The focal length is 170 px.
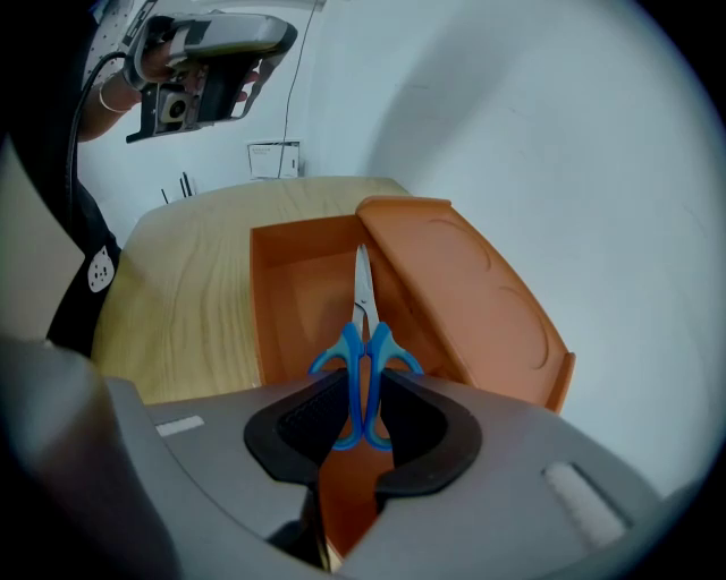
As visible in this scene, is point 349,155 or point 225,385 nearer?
point 225,385

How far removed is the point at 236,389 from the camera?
0.11m

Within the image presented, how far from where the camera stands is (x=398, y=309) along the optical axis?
0.18 metres

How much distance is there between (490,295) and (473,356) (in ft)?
0.22

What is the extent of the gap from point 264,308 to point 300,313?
0.04 metres

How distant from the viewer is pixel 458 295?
0.13 m

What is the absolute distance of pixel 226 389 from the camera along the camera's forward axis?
4.19 inches

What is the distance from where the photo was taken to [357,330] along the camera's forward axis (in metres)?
0.11

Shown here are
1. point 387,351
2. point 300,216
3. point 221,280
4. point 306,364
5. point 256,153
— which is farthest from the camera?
point 256,153

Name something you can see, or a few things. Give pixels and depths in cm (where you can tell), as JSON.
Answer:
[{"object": "lid", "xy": [454, 289], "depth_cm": 12.9}, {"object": "orange container", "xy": [296, 289], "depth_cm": 17.0}, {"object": "scissors", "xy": [363, 369]}]

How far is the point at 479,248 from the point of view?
0.17 meters

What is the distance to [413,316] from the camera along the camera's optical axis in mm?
176

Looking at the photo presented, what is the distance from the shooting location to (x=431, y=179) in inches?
12.82

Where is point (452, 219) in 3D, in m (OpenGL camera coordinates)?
(0.110, 0.085, -0.194)

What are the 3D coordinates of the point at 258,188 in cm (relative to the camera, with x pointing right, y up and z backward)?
(-21.2, 19.4, -27.9)

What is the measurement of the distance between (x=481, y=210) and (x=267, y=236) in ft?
1.09

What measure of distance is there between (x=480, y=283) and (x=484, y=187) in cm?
22.1

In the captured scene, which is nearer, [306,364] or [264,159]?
[306,364]
